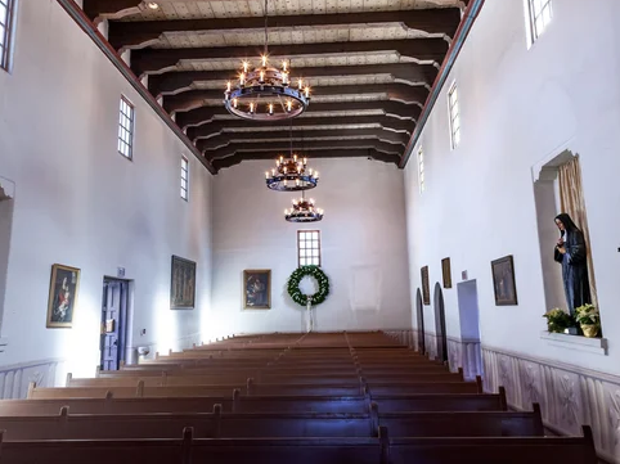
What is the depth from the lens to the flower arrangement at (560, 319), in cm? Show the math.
Opposite edges: (546, 324), (577, 324)
Actual span across the line of sight ≈ 35.2 cm
Span in the image = 577 - 546 = 31 px
Focal length ≈ 540 px
Depth = focal length * actual span / span in the image = 540 * 35.2 / 31 = 613.2 cm
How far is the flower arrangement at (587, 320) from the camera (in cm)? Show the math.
Opposite edges: (588, 303), (588, 337)
Actual span across the line of sight ≈ 35.1 cm
Span in the image = 337 - 303 = 34 px
Depth = focal length * actual span / span in the image = 540 * 35.1 / 34 = 557.5 cm
